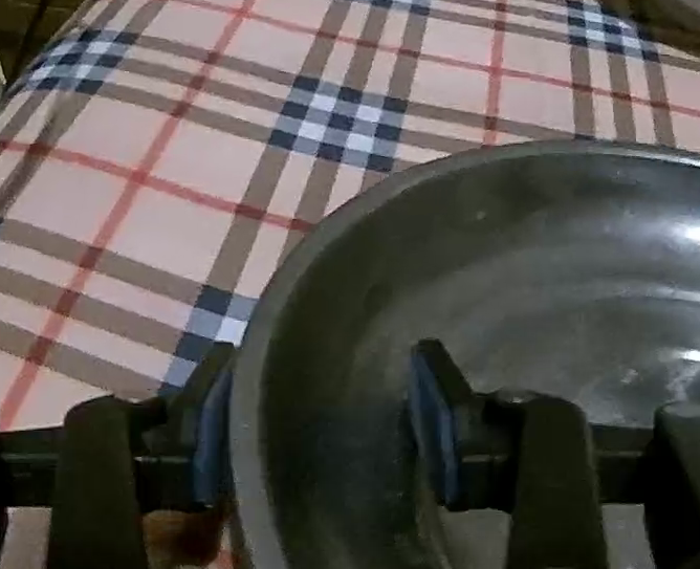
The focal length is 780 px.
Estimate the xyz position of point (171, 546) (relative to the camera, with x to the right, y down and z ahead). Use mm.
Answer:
(-36, 55, 153)

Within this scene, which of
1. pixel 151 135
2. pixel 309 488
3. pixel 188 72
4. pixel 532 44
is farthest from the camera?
pixel 532 44

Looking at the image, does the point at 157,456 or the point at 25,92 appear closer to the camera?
the point at 157,456

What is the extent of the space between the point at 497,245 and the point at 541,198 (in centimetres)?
1.8

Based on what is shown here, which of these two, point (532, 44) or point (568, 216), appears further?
point (532, 44)

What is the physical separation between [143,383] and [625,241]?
132mm

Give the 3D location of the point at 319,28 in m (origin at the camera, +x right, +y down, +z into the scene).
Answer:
(-0.012, -0.097, 0.288)

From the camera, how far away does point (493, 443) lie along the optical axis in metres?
0.107

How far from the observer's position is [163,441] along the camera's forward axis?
0.105 metres

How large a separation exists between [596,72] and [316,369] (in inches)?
7.56

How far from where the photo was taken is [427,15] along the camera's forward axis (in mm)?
306

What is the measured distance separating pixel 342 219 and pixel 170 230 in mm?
56

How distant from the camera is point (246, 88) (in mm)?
257

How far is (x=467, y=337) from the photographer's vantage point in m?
0.190

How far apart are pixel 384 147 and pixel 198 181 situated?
0.203 feet

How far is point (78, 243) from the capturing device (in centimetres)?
20.0

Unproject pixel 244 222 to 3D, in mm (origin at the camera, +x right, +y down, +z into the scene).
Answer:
(-29, -17, 217)

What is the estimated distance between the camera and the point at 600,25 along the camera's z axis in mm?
312

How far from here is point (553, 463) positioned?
89 millimetres

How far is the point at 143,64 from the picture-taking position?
25.6 cm

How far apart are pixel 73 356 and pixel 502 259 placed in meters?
0.110

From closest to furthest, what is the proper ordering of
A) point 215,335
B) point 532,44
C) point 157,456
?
point 157,456, point 215,335, point 532,44

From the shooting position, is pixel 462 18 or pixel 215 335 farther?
pixel 462 18
